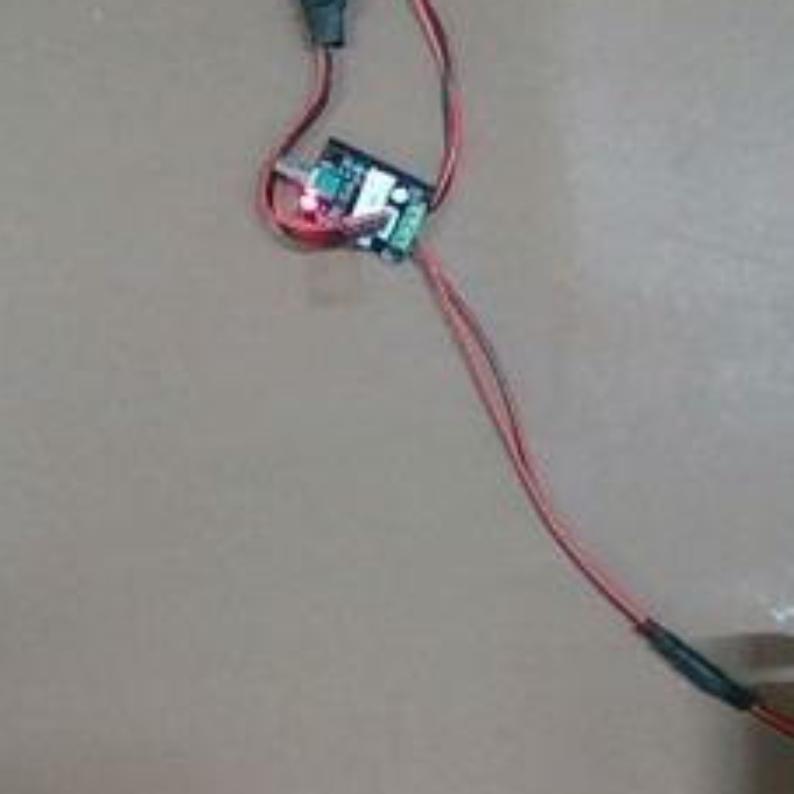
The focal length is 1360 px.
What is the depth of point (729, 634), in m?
0.594
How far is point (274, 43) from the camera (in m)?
0.558
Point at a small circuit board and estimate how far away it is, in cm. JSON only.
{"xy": [355, 190], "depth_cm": 55.7}
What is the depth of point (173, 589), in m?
0.586
